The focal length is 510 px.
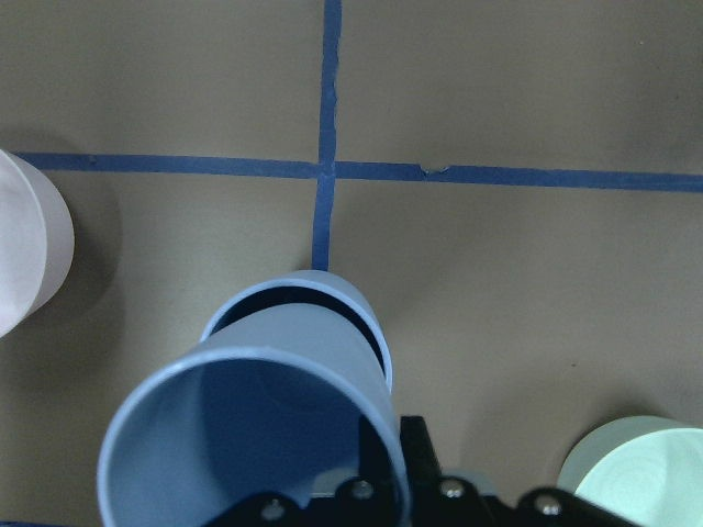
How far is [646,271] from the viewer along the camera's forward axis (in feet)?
0.97

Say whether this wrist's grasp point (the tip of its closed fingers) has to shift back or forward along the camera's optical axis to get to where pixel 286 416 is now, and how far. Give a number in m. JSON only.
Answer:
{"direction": "forward", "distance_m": 0.060}

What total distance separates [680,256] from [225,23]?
0.961ft

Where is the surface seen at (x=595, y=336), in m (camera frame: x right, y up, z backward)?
(0.143, -0.043, -0.301)

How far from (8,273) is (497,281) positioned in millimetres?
295

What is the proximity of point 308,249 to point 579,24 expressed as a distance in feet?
0.65

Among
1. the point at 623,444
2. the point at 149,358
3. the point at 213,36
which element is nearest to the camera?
the point at 623,444

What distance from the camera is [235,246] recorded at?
0.30 meters

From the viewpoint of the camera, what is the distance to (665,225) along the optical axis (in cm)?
29.2

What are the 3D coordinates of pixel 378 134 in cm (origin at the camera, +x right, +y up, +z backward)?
(1.4, 7.4, -29.4)

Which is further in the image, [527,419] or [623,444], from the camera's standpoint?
[527,419]

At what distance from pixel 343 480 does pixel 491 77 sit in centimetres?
24.2

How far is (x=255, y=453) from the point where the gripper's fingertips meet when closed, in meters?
0.06

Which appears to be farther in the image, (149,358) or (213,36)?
(149,358)

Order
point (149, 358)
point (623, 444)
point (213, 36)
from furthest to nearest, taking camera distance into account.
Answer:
point (149, 358) → point (213, 36) → point (623, 444)

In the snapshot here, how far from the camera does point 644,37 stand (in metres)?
0.28

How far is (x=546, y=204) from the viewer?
0.964ft

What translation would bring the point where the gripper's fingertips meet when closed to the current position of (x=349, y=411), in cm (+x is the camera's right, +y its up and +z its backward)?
(-1.3, -0.6, -6.2)

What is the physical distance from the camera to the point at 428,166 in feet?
0.97

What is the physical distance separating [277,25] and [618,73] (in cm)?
19.3

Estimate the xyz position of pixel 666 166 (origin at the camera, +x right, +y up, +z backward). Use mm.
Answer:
(177, 55, -288)

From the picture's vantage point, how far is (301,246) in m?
0.30

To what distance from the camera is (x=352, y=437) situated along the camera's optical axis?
0.675ft

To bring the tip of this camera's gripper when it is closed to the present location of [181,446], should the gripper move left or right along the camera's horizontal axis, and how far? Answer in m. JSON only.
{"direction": "left", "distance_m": 0.067}

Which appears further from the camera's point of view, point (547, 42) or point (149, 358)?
point (149, 358)

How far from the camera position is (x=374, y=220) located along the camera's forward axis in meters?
0.30

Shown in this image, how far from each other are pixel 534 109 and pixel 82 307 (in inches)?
11.51
